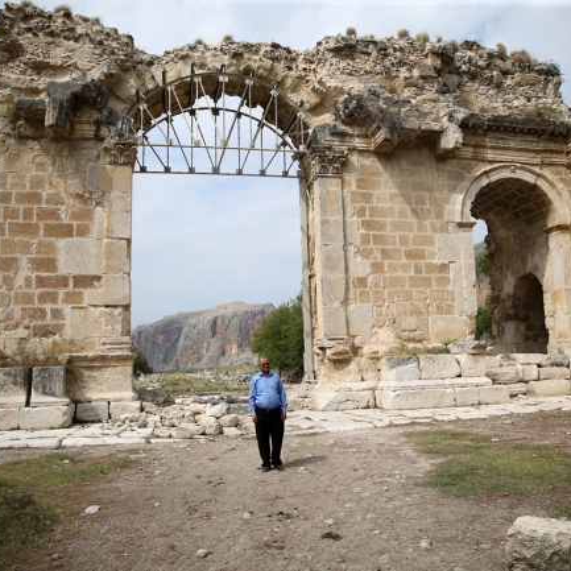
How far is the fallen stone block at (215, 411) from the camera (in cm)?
882.4
